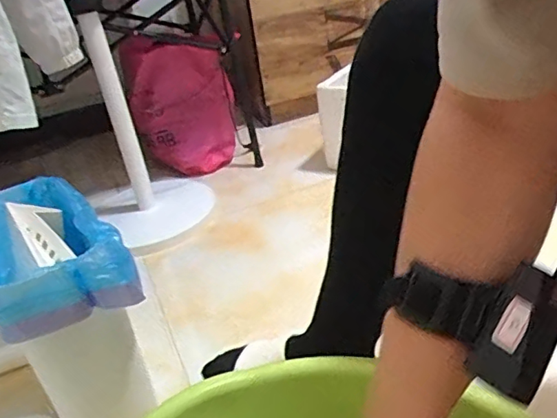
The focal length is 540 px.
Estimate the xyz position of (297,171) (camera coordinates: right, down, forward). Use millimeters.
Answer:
(43, -86, 1231)

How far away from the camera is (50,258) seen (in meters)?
0.667

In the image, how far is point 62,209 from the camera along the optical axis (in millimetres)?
709

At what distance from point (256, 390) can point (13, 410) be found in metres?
0.498

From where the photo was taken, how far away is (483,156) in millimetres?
304

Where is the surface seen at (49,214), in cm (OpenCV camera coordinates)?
(-28.9, 0.7, 68.6)

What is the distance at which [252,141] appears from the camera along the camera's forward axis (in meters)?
1.340

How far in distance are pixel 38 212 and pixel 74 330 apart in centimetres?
18.3

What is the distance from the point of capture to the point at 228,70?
1.340m

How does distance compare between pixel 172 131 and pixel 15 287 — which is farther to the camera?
pixel 172 131

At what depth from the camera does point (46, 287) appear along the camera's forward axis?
54.6 centimetres

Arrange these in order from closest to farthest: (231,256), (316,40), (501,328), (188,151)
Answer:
(501,328) < (231,256) < (188,151) < (316,40)

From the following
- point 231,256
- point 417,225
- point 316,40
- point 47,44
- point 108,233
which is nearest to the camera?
point 417,225

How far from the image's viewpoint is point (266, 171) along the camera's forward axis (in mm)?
1289

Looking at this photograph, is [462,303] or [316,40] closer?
[462,303]

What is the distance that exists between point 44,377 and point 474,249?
490 millimetres

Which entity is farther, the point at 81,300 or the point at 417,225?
the point at 81,300

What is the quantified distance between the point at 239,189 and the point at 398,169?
0.731 metres

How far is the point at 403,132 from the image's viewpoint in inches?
20.58

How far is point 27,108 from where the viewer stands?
30.77 inches

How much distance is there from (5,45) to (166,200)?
525mm

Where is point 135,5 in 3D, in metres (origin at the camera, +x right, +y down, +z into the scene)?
(-0.383, -0.547, 1.450)

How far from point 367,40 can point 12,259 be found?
58.0 cm
